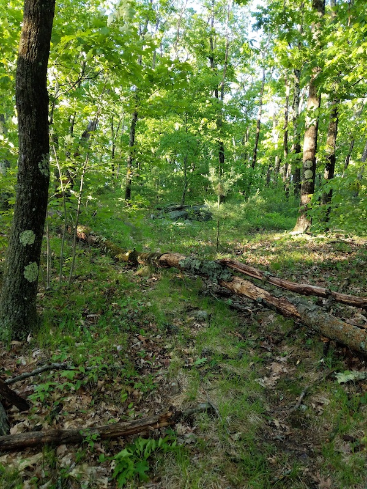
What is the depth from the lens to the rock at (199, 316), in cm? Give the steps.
Edge pixels: (192, 315), (209, 315)
Actual span across the line of sight: about 35.8 cm
Apparent span = 209 - 192 = 17 px
Focal length: about 260 px
Distance from the camera = focal length * actual span / apparent span = 260 * 35.8 / 17 = 547.5 cm
